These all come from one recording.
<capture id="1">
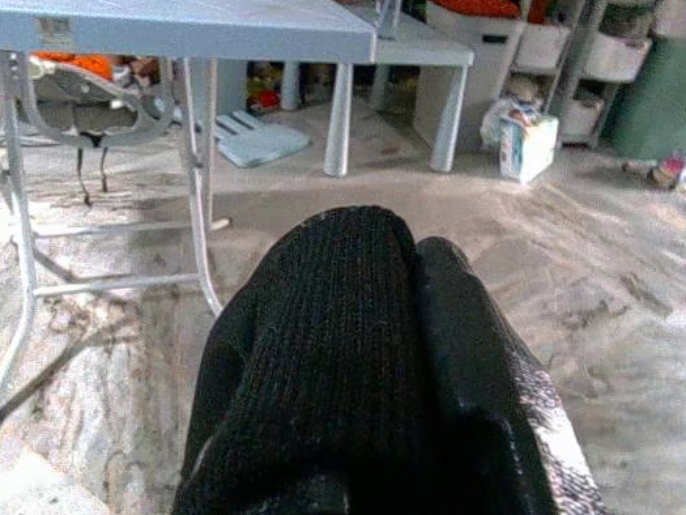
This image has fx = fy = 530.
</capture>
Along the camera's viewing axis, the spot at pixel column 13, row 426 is 948 millimeters out.
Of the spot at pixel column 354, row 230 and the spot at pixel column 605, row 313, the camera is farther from the spot at pixel column 605, row 313.
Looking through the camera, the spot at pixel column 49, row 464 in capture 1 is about 901 millimeters away.
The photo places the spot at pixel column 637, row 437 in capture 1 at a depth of 1074 millimeters.
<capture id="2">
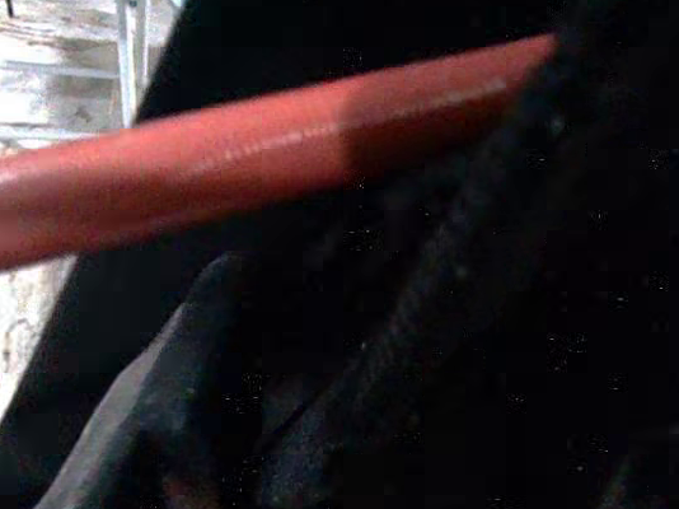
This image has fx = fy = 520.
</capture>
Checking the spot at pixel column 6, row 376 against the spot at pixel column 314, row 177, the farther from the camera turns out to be the spot at pixel column 6, row 376.
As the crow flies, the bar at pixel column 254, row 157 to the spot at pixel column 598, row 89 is 48 millimeters.
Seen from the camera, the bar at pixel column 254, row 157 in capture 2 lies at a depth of 63 millimeters.
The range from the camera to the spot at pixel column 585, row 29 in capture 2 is 68 millimeters.
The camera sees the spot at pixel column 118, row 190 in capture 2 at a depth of 60 millimeters.
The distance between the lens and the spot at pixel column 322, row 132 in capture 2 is 63 millimeters.
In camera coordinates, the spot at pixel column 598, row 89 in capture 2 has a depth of 71 millimeters.
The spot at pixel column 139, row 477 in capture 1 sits 897 millimeters from the camera.
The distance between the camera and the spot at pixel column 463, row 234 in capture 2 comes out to 76 millimeters.
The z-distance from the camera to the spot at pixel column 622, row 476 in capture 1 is 997 millimeters.
